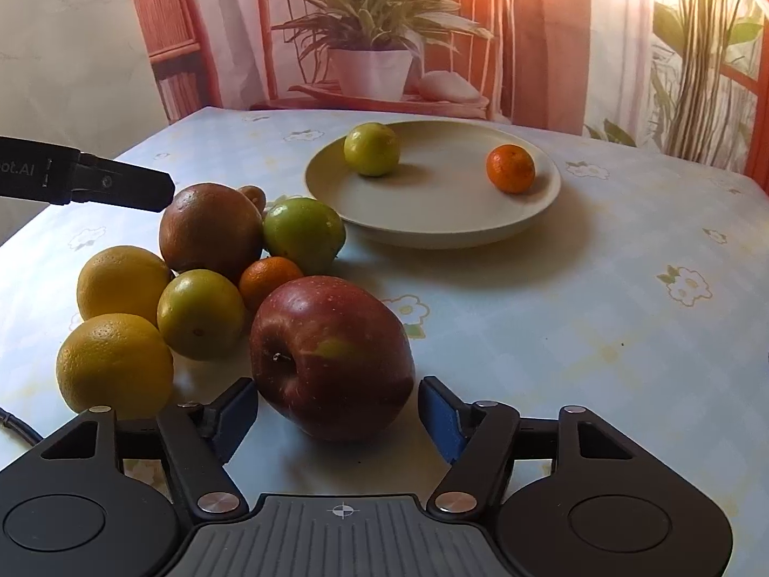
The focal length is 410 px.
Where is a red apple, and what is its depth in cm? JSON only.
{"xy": [331, 354], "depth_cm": 11.8}
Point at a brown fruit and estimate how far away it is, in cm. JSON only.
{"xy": [211, 228], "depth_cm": 21.2}
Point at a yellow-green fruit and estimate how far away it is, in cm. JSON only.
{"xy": [115, 361], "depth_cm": 14.9}
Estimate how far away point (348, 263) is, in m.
0.253
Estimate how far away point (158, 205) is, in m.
0.177
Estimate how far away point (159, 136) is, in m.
0.563
